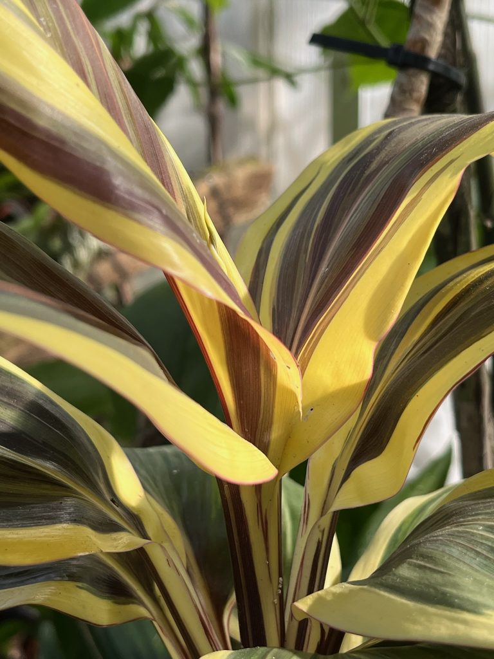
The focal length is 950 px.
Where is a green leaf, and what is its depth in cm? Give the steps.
Pixel: (206, 513)
Edge pixels: (127, 449), (286, 577)
Size in the image = sqrt((286 - 127)**2 + (577 - 449)**2) = 204 px
Physical size ~ 11.6 cm
Depth = focal length * physical size / size in the image = 950 * 11.6 / 204 = 54.0 cm
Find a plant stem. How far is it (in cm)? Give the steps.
Pixel: (255, 559)
Edge pixels: (250, 487), (264, 645)
Size in the image = sqrt((264 - 250)**2 + (645 - 487)**2) = 159 px
Physical size ~ 7.7 cm
Depth = focal length * physical size / size in the image = 950 * 7.7 / 159 = 46.0 cm
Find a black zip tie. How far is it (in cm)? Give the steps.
Pixel: (392, 56)
Edge pixels: (311, 36), (464, 76)
Size in the image = sqrt((464 - 311)**2 + (76 - 36)**2) = 158 px
Physical size ~ 9.9 cm
Depth = focal length * physical size / size in the image = 950 * 9.9 / 158 = 59.5 cm
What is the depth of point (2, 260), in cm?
43.5
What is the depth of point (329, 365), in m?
0.43
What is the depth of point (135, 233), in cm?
36.0
